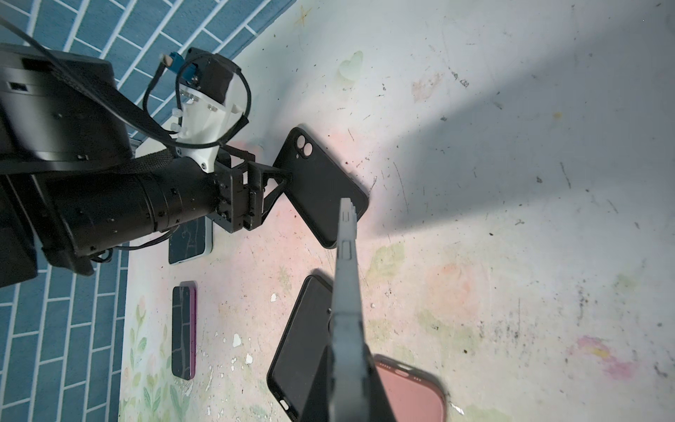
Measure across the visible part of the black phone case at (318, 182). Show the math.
Real span: about 7.9 cm
Edge pixels: (294, 206), (338, 164)
Span in pixels = sqrt((338 - 294)^2 + (206 - 164)^2) = 61 px
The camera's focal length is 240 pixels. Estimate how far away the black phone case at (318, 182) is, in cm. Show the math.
Distance = focal length * real span / span in pixels = 240 * 7.9 / 61 = 31.1 cm
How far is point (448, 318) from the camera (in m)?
0.203
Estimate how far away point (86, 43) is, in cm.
42.6
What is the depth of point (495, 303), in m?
0.186
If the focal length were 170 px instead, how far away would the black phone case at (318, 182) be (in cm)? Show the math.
Distance = focal length * real span / span in pixels = 170 * 7.9 / 61 = 22.0 cm
